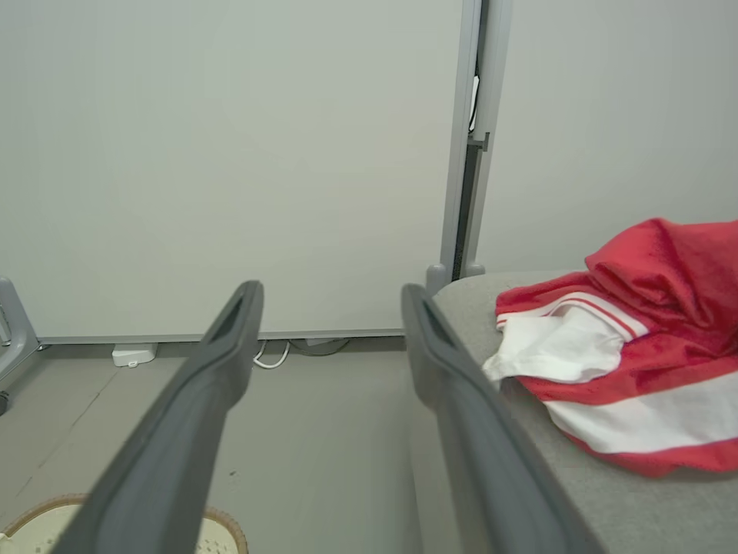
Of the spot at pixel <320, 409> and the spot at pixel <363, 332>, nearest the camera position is the spot at pixel <320, 409>.
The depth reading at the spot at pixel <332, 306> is 83.0 centimetres.
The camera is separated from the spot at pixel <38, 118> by 61.1 centimetres.
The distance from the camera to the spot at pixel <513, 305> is 39.9 centimetres.
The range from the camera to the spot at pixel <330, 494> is 59.7 centimetres.
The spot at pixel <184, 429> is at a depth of 6.4 centimetres.
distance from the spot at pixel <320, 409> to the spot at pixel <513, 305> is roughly 49.2 centimetres
